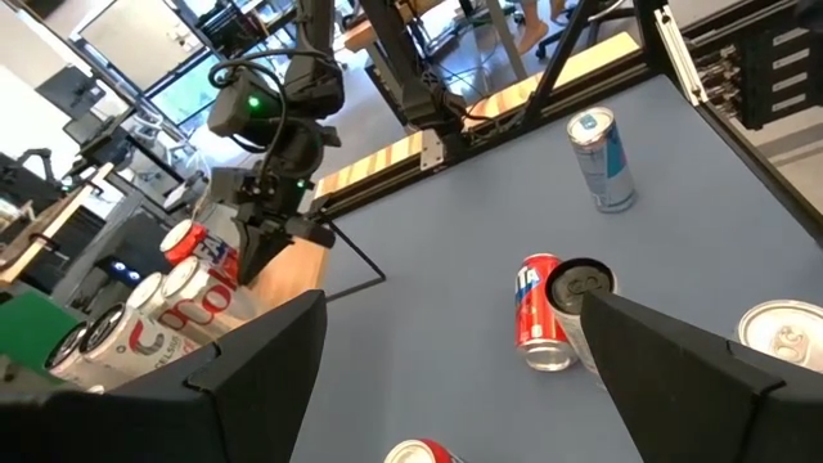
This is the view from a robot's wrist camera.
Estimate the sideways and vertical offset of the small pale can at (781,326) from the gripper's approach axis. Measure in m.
0.224 to the right and 0.090 down
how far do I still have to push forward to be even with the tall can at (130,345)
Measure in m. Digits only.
0.227
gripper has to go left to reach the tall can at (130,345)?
Yes
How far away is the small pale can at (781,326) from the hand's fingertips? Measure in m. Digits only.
0.276
